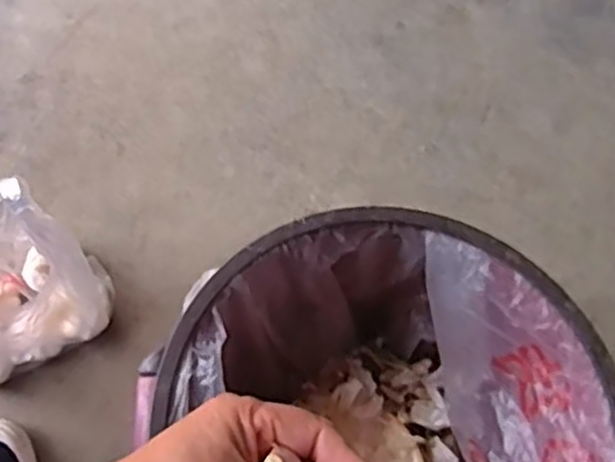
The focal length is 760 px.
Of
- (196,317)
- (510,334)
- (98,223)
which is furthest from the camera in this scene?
(98,223)

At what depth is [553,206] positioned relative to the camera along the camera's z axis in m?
0.87

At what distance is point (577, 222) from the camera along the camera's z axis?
0.87 m

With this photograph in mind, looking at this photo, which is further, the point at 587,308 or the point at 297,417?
the point at 587,308

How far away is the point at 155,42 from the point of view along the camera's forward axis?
89.7 cm

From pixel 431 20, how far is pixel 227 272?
0.57 meters

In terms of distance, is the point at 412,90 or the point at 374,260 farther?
the point at 412,90

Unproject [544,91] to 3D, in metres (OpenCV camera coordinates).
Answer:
(0.267, -0.161, 0.916)

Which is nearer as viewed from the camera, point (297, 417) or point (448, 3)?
point (297, 417)

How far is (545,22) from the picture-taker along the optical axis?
0.95 m

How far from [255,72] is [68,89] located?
222mm

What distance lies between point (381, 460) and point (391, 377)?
2.65 inches

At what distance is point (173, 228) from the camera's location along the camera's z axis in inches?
32.50

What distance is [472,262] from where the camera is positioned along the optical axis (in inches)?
20.03

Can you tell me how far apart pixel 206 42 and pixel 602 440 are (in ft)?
2.03

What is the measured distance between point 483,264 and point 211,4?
561 mm

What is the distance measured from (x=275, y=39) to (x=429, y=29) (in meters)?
0.18

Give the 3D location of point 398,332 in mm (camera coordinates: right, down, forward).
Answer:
(71, 82, 635)

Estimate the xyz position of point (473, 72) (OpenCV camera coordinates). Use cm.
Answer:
(18.9, -18.5, 91.7)

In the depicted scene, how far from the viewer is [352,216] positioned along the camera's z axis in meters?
0.50

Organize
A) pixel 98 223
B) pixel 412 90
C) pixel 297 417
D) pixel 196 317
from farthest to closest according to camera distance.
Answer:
pixel 412 90 → pixel 98 223 → pixel 196 317 → pixel 297 417

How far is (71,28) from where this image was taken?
2.920 feet

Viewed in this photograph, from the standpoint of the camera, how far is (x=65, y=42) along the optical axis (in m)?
0.88
